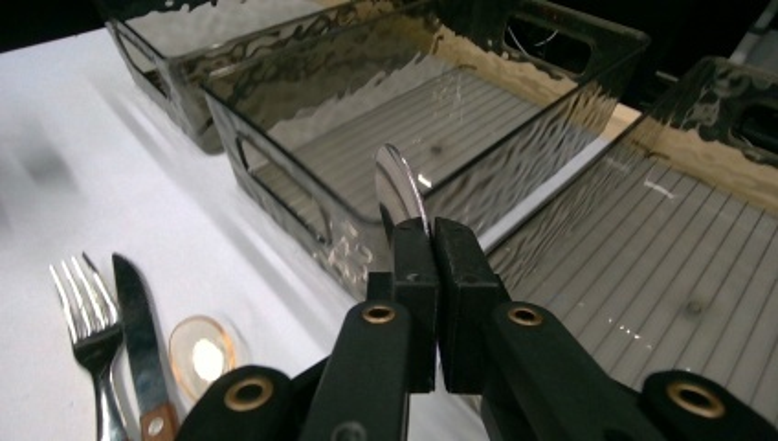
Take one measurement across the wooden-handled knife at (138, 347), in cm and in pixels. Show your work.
Actual span ≈ 1.5 cm
Opposite edges: (126, 350), (157, 344)
Span in pixels = √((157 - 126)² + (350 - 344)²) = 32 px
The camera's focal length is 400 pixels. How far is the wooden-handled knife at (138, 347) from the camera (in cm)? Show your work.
Distance = focal length × actual span / span in pixels = 400 × 1.5 / 32 = 18.8 cm
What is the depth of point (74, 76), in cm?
38.1
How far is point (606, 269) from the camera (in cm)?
23.2
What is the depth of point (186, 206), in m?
0.265
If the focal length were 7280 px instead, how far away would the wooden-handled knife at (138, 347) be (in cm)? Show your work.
Distance = focal length × actual span / span in pixels = 7280 × 1.5 / 32 = 341.2 cm
